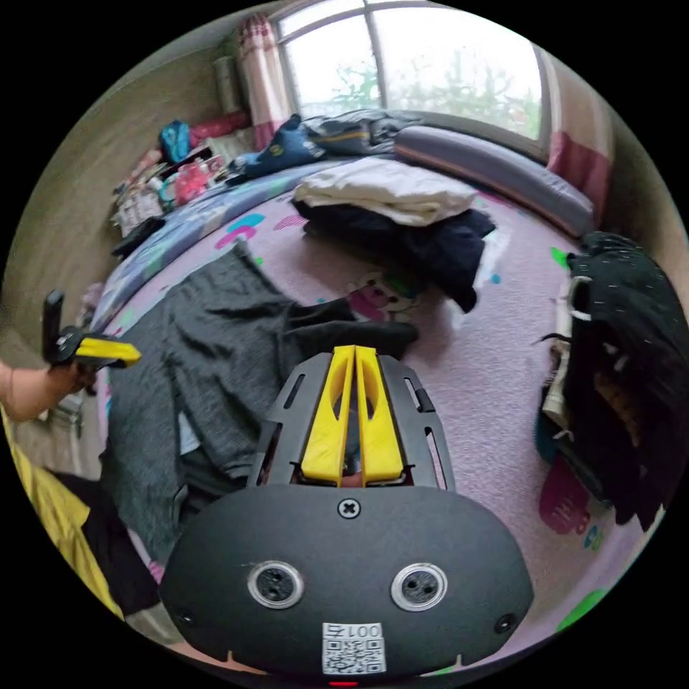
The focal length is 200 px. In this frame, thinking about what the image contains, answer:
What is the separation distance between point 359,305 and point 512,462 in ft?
0.959

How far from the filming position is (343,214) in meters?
0.269

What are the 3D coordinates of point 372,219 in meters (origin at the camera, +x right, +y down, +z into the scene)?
(0.034, -0.181, 0.244)

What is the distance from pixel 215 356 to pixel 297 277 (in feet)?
0.627

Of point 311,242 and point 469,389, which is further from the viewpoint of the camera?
point 311,242

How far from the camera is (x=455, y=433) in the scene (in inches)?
7.71

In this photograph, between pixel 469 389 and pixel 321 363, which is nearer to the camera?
pixel 321 363

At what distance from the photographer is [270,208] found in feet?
1.781

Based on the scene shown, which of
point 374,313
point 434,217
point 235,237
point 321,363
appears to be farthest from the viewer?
point 235,237

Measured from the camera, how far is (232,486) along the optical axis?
18.0 centimetres

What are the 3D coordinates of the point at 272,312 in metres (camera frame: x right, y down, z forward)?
(-0.108, -0.055, 0.279)

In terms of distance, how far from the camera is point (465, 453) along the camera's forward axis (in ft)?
0.603

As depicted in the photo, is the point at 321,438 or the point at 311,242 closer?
the point at 321,438

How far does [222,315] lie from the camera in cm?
31.4

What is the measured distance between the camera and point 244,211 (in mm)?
559

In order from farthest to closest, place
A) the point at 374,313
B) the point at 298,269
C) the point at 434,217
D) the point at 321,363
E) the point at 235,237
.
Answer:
1. the point at 235,237
2. the point at 298,269
3. the point at 374,313
4. the point at 434,217
5. the point at 321,363

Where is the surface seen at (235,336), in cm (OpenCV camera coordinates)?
(-17.2, -2.1, 28.3)

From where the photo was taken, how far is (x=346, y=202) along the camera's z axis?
27.1cm

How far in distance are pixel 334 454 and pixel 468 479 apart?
0.201m

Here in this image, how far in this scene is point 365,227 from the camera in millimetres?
246

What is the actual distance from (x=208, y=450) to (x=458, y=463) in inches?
11.59

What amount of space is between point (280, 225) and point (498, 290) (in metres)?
0.523

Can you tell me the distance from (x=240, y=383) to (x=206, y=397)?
0.060 meters
